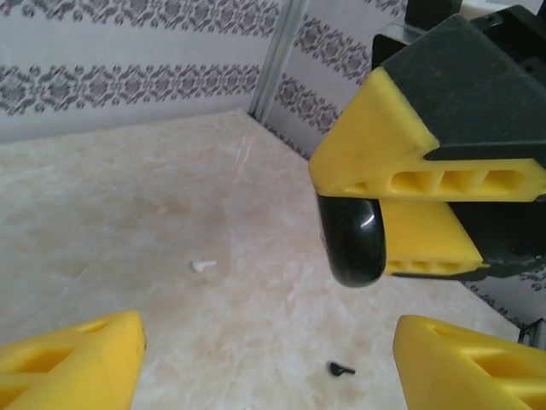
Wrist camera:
Looking through the camera, the metal corner post at (286, 51) is about 763 millimeters away.
The tiny white scrap at (203, 266) is at a depth of 430 millimeters.
Looking through the camera, point (203, 255) is about 448 millimeters away.
